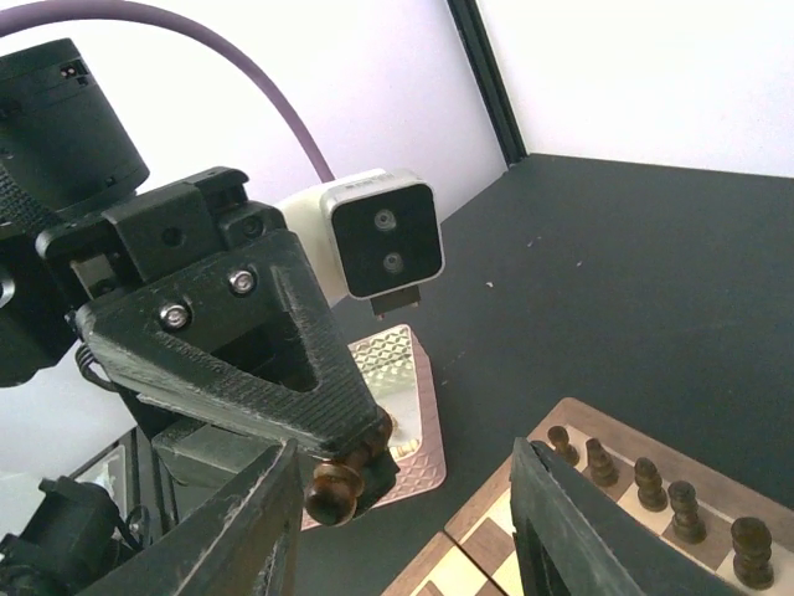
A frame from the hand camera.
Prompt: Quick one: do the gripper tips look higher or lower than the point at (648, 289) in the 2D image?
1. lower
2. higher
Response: 1

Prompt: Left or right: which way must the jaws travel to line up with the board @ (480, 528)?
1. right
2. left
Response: 1

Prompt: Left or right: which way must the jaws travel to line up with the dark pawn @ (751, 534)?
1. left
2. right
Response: 2

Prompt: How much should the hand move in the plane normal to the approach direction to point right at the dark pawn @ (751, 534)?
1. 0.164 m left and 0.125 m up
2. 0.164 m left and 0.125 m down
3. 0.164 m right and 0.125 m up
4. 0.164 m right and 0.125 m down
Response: 4

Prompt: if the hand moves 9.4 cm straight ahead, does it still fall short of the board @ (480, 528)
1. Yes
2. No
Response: 1

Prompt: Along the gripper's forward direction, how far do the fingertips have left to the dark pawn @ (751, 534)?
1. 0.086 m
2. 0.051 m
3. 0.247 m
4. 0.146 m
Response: 1

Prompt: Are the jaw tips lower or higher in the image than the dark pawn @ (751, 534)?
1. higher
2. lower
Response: 1

